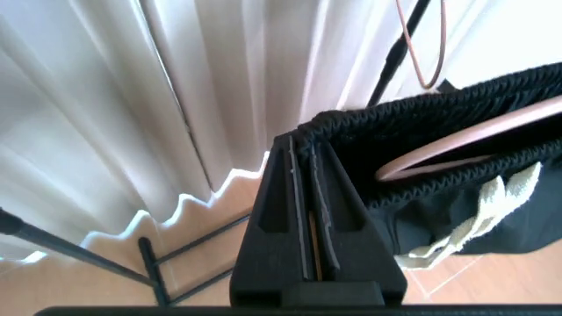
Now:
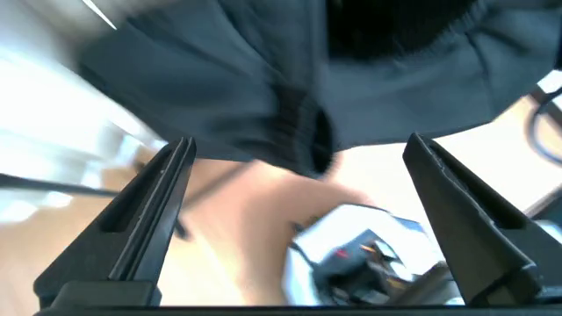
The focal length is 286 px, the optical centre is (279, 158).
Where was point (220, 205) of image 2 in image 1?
[221, 296]
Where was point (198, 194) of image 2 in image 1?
[197, 278]
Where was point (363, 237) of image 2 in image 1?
out of view
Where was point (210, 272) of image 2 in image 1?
out of view
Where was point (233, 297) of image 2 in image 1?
out of view
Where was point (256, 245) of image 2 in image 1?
out of view
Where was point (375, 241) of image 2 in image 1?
out of view
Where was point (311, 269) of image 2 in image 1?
out of view
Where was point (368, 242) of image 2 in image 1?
out of view
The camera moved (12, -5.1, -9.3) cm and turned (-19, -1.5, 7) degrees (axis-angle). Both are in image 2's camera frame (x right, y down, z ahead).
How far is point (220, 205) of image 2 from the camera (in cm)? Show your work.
Same point in image 1: (221, 296)
Lens distortion: small
Corrected for the turn = (221, 296) rotated by (19, 1.5, -7) degrees = (244, 197)
Disparity in x = 244 - 220 = 24 px
Pixels from centre = 244 - 279 = -35 px
Depth = (focal length * move right - pixels from centre * move ahead) / disparity = (286 * 12 - (-35) * (-9.3)) / 24 = (3432 - 325.5) / 24 = 3106.5 / 24 = 129.4 cm
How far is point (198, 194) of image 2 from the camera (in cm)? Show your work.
Same point in image 1: (197, 278)
Lens distortion: small
Corrected for the turn = (197, 278) rotated by (19, 1.5, -7) degrees = (220, 184)
Disparity in x = 220 - 198 = 22 px
Pixels from centre = 220 - 279 = -59 px
Depth = (focal length * move right - pixels from centre * move ahead) / disparity = (286 * 12 - (-59) * (-9.3)) / 22 = (3432 - 548.7) / 22 = 2883.3 / 22 = 131.1 cm
